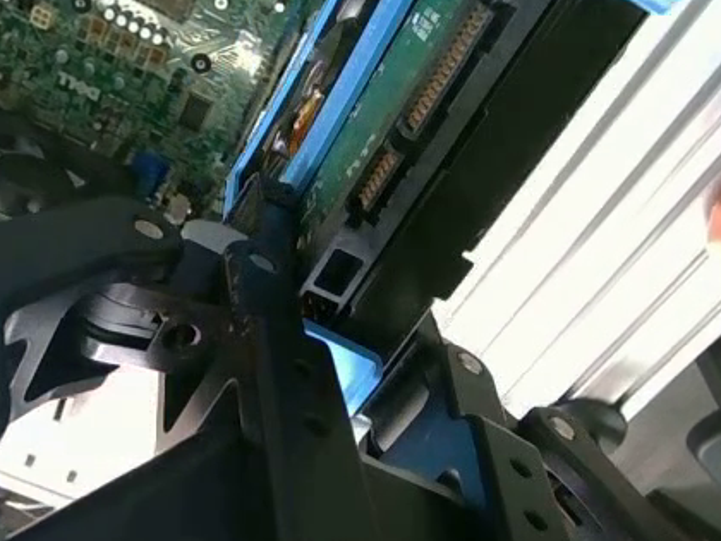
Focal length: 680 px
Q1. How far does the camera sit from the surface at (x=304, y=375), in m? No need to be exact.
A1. About 0.09 metres

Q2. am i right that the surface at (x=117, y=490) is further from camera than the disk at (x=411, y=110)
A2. No

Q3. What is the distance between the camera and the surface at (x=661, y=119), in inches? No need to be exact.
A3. About 17 inches

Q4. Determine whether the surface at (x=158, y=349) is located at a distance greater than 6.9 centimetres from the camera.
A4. Yes

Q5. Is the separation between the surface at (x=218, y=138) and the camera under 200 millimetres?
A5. No

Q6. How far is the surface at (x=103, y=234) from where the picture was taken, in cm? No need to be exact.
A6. About 10 centimetres

